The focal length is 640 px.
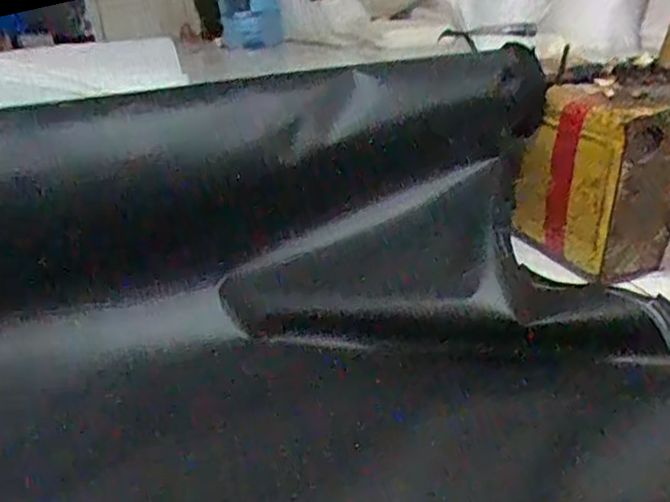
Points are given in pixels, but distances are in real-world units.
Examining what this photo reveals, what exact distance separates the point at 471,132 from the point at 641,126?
0.682 ft

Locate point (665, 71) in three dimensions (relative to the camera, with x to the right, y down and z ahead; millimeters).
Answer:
(475, -257, 911)

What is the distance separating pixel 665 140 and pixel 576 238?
0.539ft

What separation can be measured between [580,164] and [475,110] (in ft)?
0.517

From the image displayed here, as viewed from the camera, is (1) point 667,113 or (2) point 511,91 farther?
(2) point 511,91

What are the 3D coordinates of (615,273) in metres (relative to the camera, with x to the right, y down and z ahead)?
(0.379, 0.030, 0.859)

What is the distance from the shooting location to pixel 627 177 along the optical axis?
812 millimetres

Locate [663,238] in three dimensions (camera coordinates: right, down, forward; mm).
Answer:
(450, -17, 870)

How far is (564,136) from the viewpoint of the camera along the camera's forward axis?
895 millimetres

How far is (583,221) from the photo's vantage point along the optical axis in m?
0.853

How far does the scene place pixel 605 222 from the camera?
0.829m

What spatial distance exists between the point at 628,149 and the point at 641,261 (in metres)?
0.167

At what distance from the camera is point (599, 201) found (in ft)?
2.724

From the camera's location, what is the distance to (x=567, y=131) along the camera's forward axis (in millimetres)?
897

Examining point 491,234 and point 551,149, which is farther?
point 551,149

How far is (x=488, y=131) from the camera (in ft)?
2.832

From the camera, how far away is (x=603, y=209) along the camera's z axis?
0.828 meters

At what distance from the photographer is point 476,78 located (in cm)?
87.0

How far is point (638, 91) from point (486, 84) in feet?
0.696

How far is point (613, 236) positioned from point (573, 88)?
0.770ft
